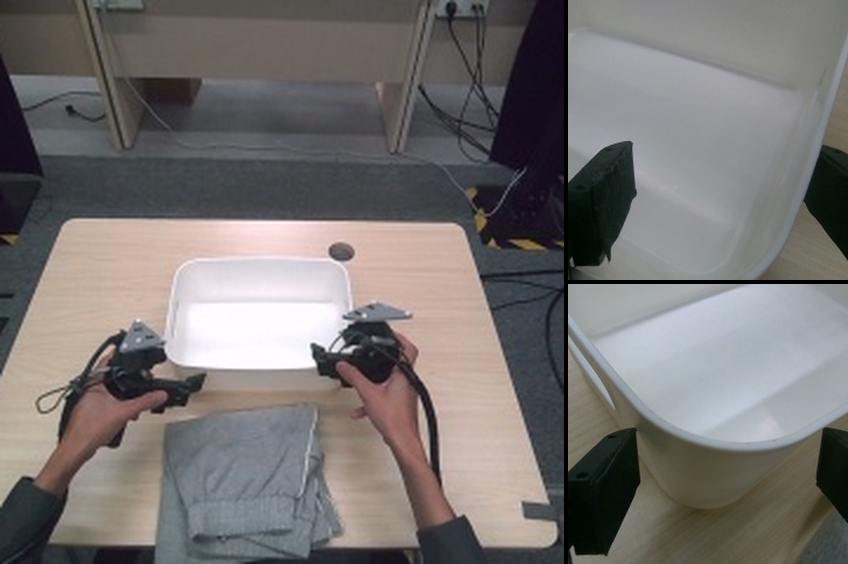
The estimated depth of pixel x=702, y=231 from the camera is 0.16 m.
The camera sees pixel x=847, y=79 at a depth of 0.22 m.
Looking through the camera, pixel x=630, y=231 is about 0.16 m away.
From the viewpoint of this photo, pixel x=813, y=85 is 0.20 m away.
Going straight from pixel x=616, y=138 to pixel x=630, y=231 covers 0.08 m.
